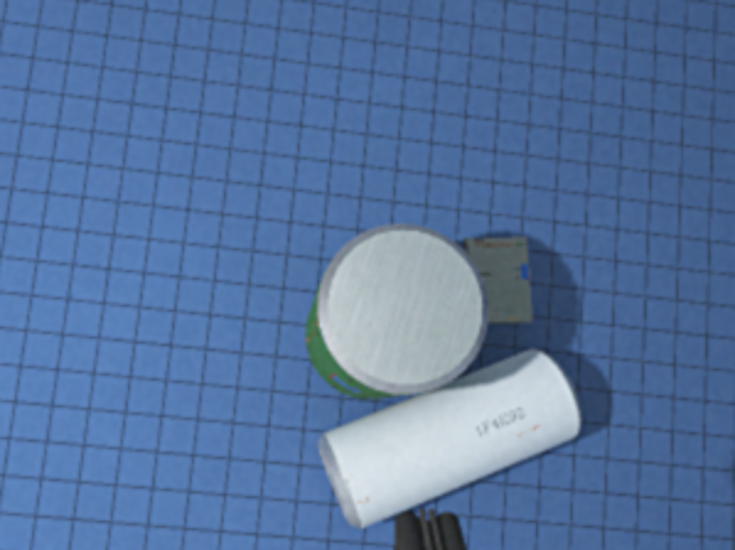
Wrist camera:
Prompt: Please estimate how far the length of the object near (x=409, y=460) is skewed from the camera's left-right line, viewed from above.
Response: About 22 degrees.

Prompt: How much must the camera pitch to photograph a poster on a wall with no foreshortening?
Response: About 75 degrees.

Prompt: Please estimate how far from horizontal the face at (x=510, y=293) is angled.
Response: About 0 degrees.

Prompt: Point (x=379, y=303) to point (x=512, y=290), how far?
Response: About 14 centimetres.

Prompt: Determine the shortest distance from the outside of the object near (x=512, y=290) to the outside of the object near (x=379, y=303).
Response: About 2 centimetres.

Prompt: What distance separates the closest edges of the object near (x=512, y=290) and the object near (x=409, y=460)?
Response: About 2 centimetres.

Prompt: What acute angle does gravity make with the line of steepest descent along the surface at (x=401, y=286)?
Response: About 90 degrees.

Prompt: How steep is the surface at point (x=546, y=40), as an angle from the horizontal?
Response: About 0 degrees.

